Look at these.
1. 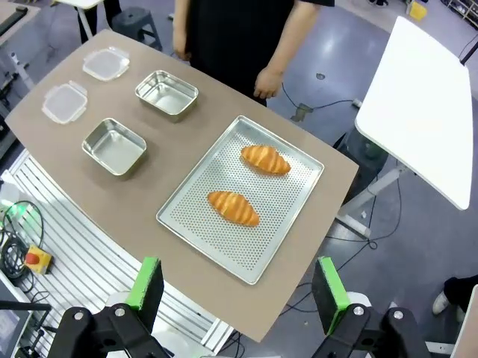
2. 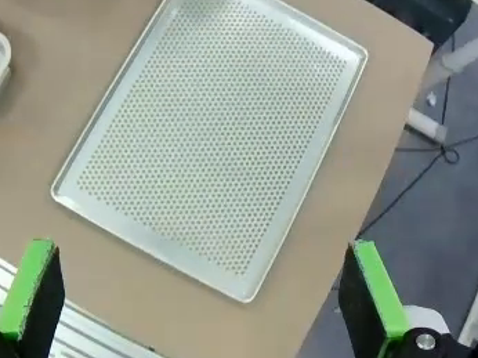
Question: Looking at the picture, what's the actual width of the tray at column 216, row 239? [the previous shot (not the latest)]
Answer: 308 mm.

